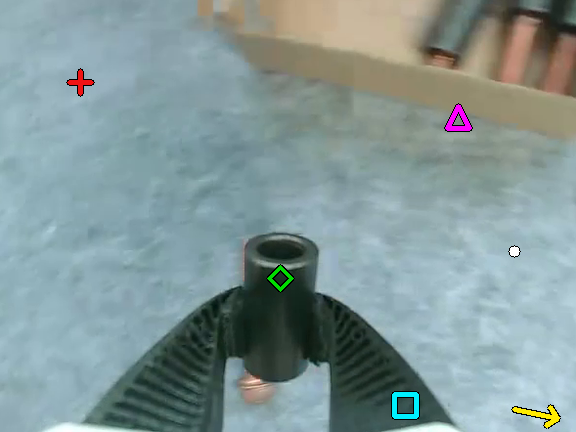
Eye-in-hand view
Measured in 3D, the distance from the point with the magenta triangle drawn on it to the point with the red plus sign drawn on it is 0.191 meters.
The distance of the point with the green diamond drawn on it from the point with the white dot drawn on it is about 0.127 meters.
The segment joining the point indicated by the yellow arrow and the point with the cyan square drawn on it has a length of 0.142 meters.
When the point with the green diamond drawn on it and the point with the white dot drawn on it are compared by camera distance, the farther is the point with the white dot drawn on it.
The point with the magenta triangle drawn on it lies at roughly 0.193 meters from the camera.
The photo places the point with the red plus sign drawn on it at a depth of 0.238 meters.
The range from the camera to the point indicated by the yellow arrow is 0.181 meters.
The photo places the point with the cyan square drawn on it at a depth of 0.083 meters.
